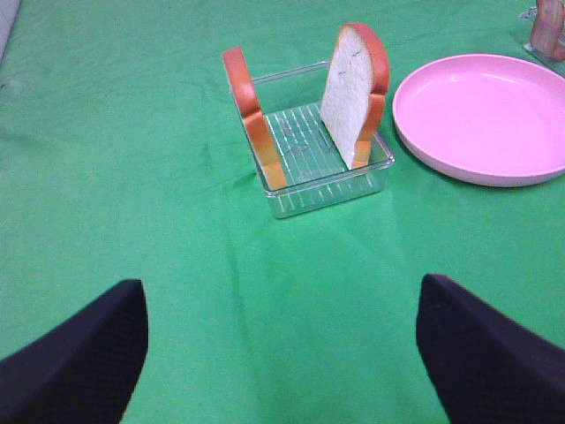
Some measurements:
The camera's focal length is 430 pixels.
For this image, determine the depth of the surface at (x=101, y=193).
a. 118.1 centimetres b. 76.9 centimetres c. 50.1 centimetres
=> c
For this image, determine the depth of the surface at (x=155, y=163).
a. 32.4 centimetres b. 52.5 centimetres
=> b
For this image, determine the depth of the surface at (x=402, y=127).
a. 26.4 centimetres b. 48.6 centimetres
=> b
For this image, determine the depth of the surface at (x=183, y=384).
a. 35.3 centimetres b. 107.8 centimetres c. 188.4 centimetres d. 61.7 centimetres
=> a
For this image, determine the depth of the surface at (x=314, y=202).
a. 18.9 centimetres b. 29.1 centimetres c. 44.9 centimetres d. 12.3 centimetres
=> c
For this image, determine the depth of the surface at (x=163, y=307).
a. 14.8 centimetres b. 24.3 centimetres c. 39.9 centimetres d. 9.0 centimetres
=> c
